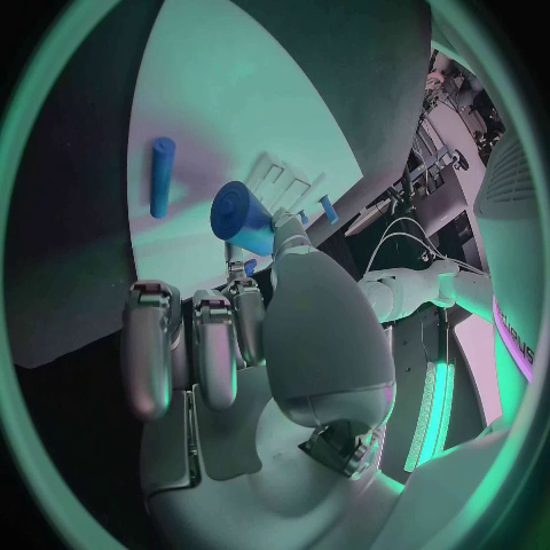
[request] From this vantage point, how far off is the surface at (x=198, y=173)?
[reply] roughly 4.2 in
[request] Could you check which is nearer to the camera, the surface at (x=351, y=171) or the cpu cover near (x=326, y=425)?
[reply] not in this picture
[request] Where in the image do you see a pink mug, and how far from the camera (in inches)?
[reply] not found
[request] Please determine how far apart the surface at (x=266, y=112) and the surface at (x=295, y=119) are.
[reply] roughly 1.2 in
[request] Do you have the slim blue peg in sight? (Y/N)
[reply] Y
